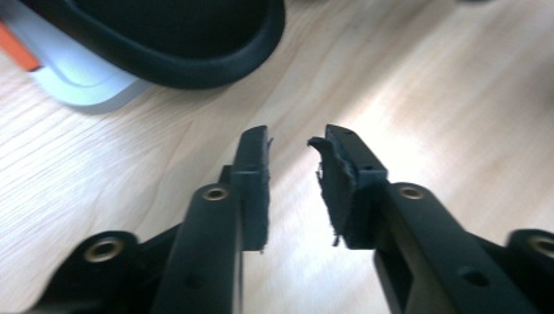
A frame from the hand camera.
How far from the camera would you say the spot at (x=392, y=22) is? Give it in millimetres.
190 mm
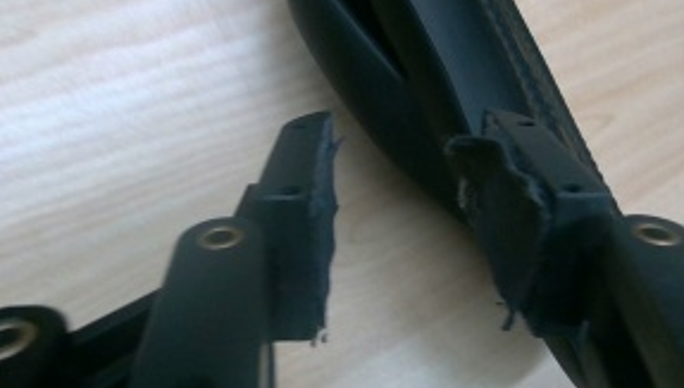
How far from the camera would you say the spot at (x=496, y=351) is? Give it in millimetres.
221 mm
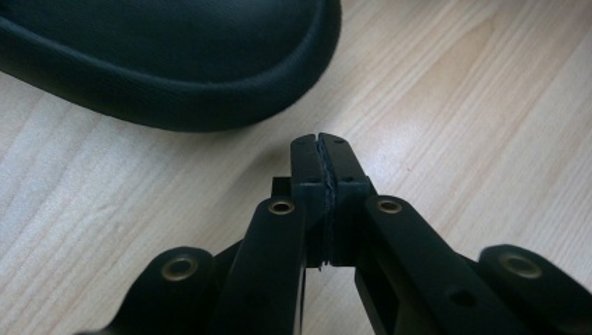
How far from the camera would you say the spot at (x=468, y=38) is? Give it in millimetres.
132 mm
